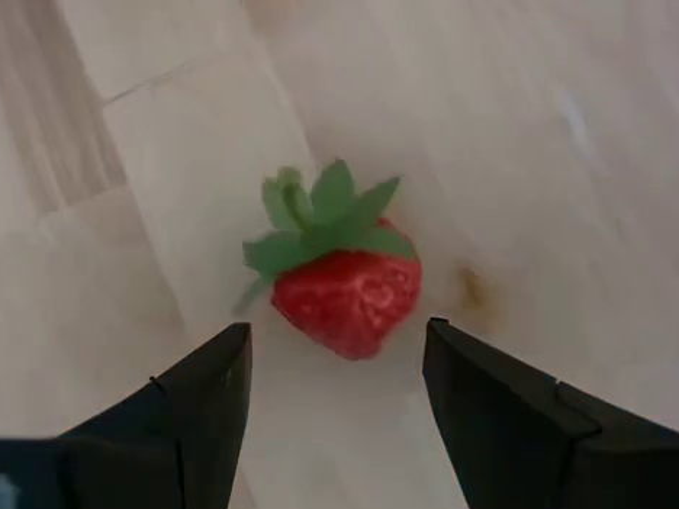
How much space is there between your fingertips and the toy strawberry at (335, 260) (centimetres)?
The toy strawberry at (335, 260) sits 1.8 cm from the gripper's fingertips.
